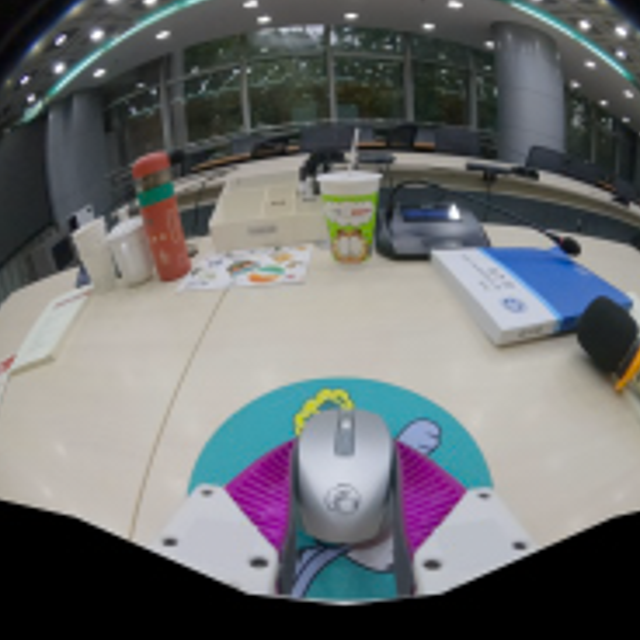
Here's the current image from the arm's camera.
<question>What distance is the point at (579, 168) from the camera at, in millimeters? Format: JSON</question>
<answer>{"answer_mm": 2583}</answer>
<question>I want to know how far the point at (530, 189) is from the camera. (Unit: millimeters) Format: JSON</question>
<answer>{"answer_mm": 1371}</answer>
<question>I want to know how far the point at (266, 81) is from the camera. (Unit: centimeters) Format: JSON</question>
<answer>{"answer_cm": 368.1}</answer>
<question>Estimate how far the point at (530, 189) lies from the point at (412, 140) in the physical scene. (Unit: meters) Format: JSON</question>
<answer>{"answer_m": 1.472}</answer>
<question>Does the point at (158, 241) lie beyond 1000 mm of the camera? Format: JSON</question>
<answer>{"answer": false}</answer>
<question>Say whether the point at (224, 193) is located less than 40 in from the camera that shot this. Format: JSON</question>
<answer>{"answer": true}</answer>
